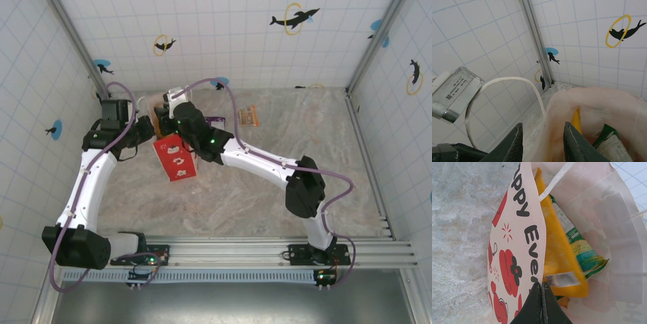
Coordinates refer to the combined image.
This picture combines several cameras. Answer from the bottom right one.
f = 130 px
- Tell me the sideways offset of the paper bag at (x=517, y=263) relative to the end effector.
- left by 2.3 cm
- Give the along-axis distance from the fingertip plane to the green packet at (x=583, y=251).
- approximately 11.3 cm
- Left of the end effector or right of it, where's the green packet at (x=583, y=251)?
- right
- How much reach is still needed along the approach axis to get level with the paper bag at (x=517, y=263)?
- approximately 3.9 cm
